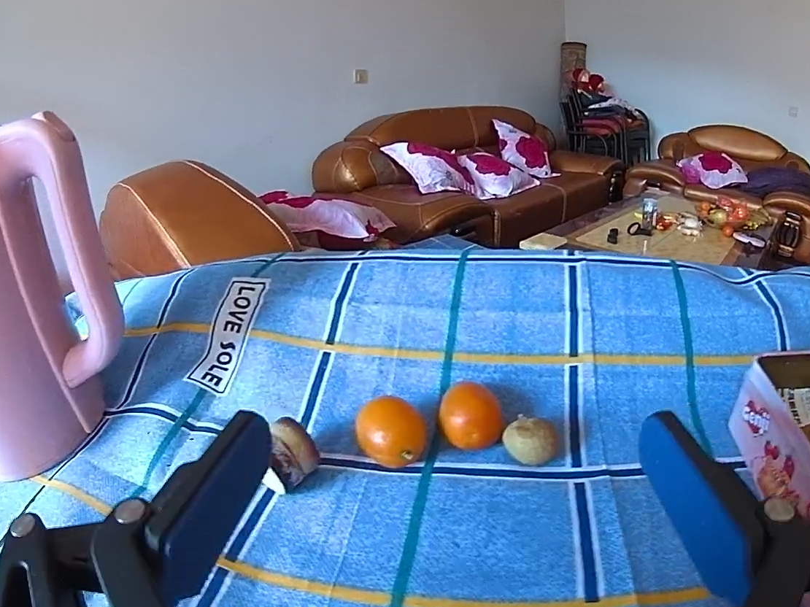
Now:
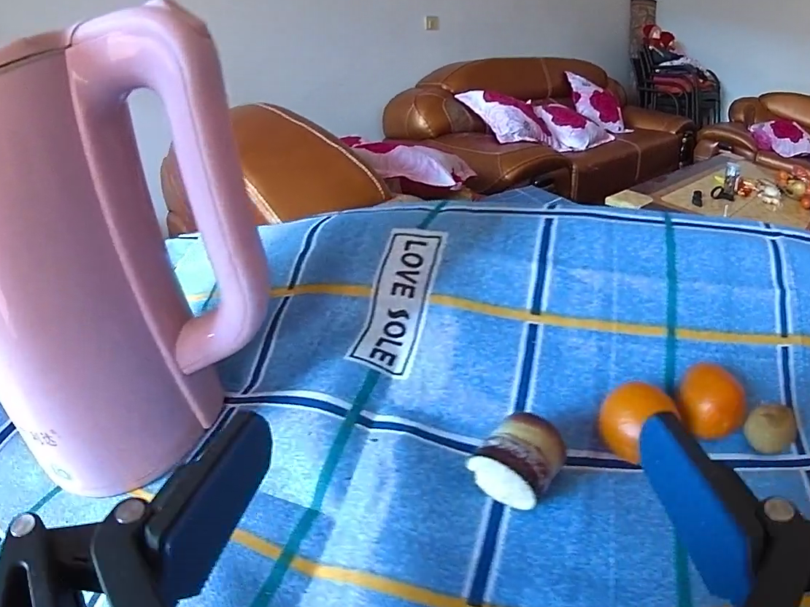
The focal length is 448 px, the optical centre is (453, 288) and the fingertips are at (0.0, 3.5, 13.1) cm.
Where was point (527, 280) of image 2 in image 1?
[326, 316]
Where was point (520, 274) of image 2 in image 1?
[321, 311]
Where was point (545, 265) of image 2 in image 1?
[342, 303]
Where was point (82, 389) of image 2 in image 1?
out of view
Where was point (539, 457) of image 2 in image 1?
[285, 450]
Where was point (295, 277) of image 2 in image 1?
[161, 318]
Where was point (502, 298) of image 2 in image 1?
[305, 331]
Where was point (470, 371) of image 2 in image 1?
[270, 390]
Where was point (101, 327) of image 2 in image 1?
[12, 348]
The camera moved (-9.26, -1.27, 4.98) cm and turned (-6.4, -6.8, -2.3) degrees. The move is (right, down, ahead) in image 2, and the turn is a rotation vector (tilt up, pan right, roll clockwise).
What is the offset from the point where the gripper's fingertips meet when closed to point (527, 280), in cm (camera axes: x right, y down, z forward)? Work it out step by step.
Same point in image 1: (326, 316)
Lens distortion: small
Corrected for the turn = (326, 316) rotated by (6.4, 6.8, 2.3) degrees = (382, 262)
Shift in x = 382 − 527 = -145 px
Pixels from centre = 382 − 453 = -71 px
Depth = (focal length × move right − pixels from centre × move ahead) ÷ shift = (448 × (-9.26) − (-71) × 4.98) ÷ (-145) = (-4148.48 − (-353.58)) ÷ (-145) = -3794.9 ÷ (-145) = 26.2 cm
Right of the camera = (x − centre x) × depth ÷ focal length = (527 − 453) × 26.2 ÷ 448 = 4.3 cm
Down from the camera = (y − centre y) × depth ÷ focal length = (280 − 288) × 26.2 ÷ 448 = -0.5 cm
From the fingertips = (right, down, depth) − fingertips = (4.3, -0.5, 26.2) − (0.0, 3.5, 13.1) = (4.3, -4.0, 13.1) cm
Between the fingers? no
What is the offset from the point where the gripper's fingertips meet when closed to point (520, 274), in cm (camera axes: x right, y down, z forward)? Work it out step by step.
Same point in image 1: (321, 311)
Lens distortion: small
Corrected for the turn = (321, 311) rotated by (6.4, 6.8, 2.3) degrees = (377, 257)
Shift in x = 377 − 520 = -143 px
Pixels from centre = 377 − 453 = -76 px
Depth = (focal length × move right − pixels from centre × move ahead) ÷ shift = (448 × (-9.26) − (-76) × 4.98) ÷ (-143) = (-4148.48 − (-378.48)) ÷ (-143) = -3770 ÷ (-143) = 26.4 cm
Right of the camera = (x − centre x) × depth ÷ focal length = (520 − 453) × 26.4 ÷ 448 = 3.9 cm
Down from the camera = (y − centre y) × depth ÷ focal length = (274 − 288) × 26.4 ÷ 448 = -0.8 cm
From the fingertips = (right, down, depth) − fingertips = (3.9, -0.8, 26.4) − (0.0, 3.5, 13.1) = (3.9, -4.3, 13.3) cm
Between the fingers? no
